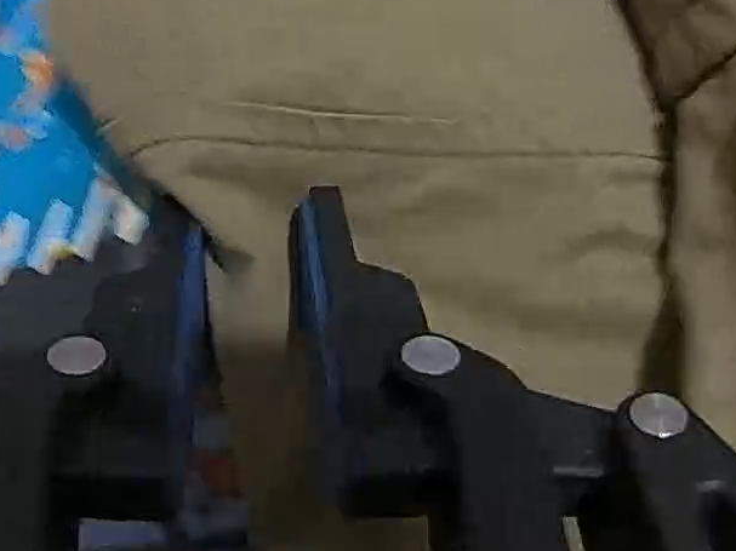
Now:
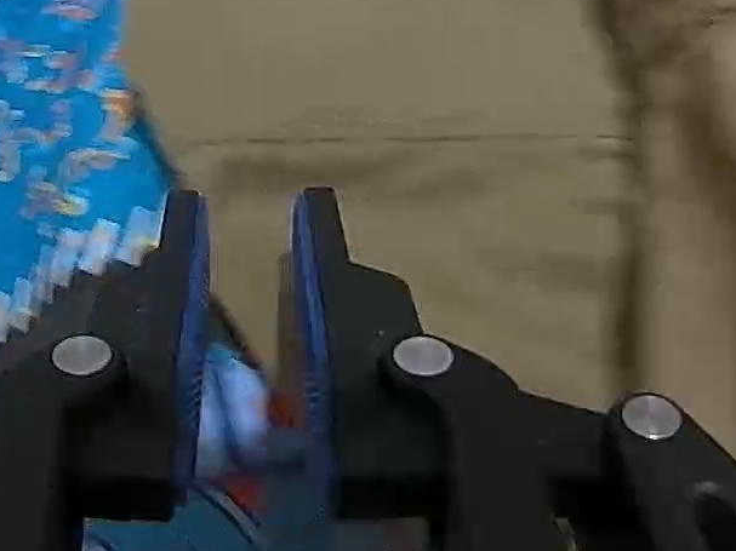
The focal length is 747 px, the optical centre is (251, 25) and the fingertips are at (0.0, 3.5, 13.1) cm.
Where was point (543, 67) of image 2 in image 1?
[558, 66]
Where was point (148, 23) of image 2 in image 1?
out of view
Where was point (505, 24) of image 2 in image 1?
[512, 9]
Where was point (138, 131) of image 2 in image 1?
[59, 104]
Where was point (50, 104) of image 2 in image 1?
out of view
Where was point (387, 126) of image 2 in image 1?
[370, 128]
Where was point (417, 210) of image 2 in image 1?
[404, 234]
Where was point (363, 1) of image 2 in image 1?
out of view
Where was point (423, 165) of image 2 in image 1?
[410, 182]
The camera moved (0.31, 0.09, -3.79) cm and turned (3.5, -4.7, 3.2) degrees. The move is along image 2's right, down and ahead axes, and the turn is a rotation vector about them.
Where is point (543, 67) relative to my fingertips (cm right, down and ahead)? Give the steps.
Same point in image 1: (558, 66)
Lens distortion: large, but it mostly cancels out here
Without the rotation = (558, 66) rotated by (-3.5, 4.7, -3.2) degrees = (637, 95)
Parallax in x = 637 − 543 = 94 px
Pixels from centre = 637 − 251 = 386 px
Depth = (focal length × move right − pixels from centre × move ahead) ÷ parallax = (747 × 0.31 − 386 × (-3.79)) ÷ 94 = (231.57 − (-1462.94)) ÷ 94 = 1694.51 ÷ 94 = 18.0 cm
Right of the camera ≈ 7.5 cm
Down from the camera ≈ 1.1 cm
Offset = (right, down, depth) − fingertips = (7.5, 1.1, 18.0) − (0.0, 3.5, 13.1) = (7.5, -2.4, 4.9) cm
Between the fingers? no
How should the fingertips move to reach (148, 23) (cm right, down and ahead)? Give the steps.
Same point in image 1: out of view, so can't triangulate
Depth by eye ≈ 18.1 cm
Right of the camera = (x − centre x) × depth ÷ focal length = (148 − 251) × 18.1 ÷ 747 = -2.5 cm
Down from the camera = (y − centre y) × depth ÷ focal length = (23 − 25) × 18.1 ÷ 747 = 0.0 cm
Offset = (right, down, depth) − fingertips = (-2.5, 0.0, 18.1) − (0.0, 3.5, 13.1) = (-2.5, -3.5, 5.0) cm
Between the fingers? no
